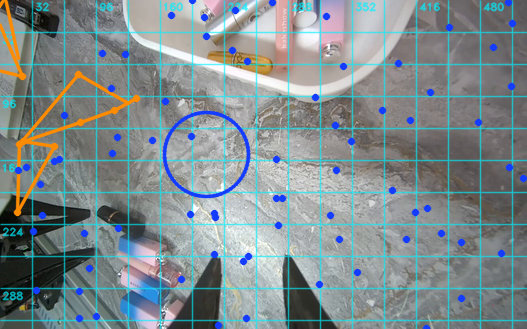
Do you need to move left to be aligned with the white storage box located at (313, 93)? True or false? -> False
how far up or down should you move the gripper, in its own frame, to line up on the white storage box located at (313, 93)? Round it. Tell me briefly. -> Around 3 inches up, I think.
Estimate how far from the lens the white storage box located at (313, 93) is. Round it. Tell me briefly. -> Roughly 5 inches.
